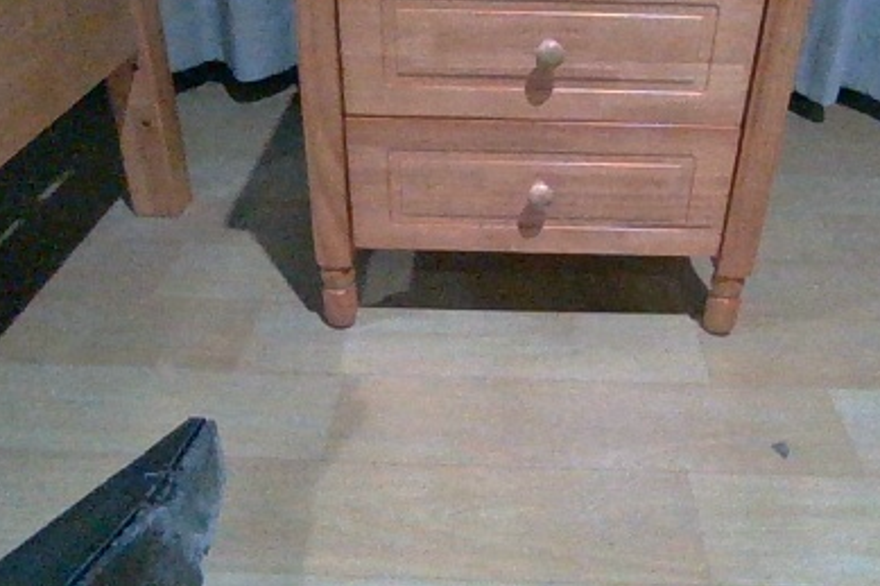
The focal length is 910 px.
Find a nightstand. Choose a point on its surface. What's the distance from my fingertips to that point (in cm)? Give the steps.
Where the fingertips would meet: at (576, 459), depth ≈ 10.2 cm
Nightstand: at (550, 7), depth ≈ 78.1 cm
Forward = object depth − fingertip depth = 78.1 − 10.2 = 67.9 cm
Right of the fingertips ≈ 3.8 cm
Down from the fingertips ≈ -24.7 cm
Distance = √(forward² + right² + down²) = √(67.9² + 3.8² + (-24.7)²) = 72.4 cm
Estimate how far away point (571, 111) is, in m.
0.824
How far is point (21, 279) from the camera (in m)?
1.026
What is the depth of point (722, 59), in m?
0.801
